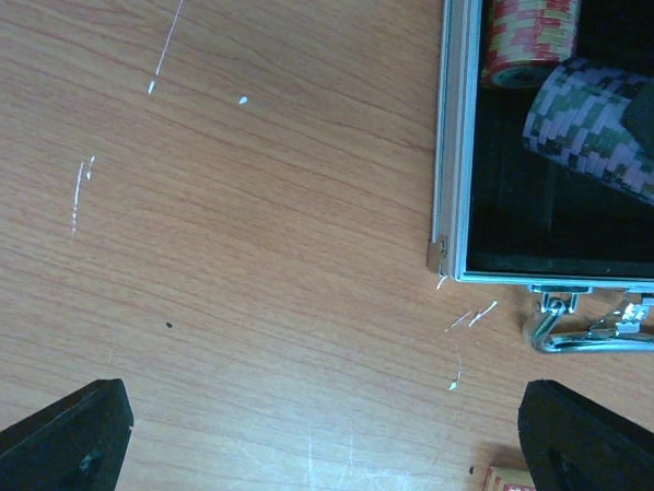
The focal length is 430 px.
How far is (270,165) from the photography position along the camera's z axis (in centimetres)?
20.1

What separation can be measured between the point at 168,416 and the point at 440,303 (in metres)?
0.143

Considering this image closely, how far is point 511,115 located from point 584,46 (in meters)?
0.052

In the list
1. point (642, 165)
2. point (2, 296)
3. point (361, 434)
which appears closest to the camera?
point (642, 165)

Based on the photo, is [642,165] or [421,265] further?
[421,265]

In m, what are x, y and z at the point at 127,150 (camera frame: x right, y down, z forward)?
(-0.089, -0.042, 0.189)

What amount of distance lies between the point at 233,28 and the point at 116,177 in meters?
0.086

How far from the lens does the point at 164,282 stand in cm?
19.5

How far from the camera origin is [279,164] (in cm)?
20.1

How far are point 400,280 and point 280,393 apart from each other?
0.081 meters

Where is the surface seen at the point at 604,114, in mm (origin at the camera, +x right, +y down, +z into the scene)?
(103, -49, 159)

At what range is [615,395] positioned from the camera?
240 mm

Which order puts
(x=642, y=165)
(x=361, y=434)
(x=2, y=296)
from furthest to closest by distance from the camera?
(x=361, y=434), (x=2, y=296), (x=642, y=165)

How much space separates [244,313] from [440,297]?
0.098m

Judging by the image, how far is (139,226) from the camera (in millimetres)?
192

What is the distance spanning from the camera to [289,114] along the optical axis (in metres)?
0.201

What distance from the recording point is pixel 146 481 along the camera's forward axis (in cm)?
19.8

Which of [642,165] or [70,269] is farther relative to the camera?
[70,269]

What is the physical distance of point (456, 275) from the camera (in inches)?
7.30

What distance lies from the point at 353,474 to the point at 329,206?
0.136m

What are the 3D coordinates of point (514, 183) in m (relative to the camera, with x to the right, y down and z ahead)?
(0.092, -0.031, 0.211)

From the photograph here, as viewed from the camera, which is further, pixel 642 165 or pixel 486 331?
pixel 486 331

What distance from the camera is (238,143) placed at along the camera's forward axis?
0.197 m
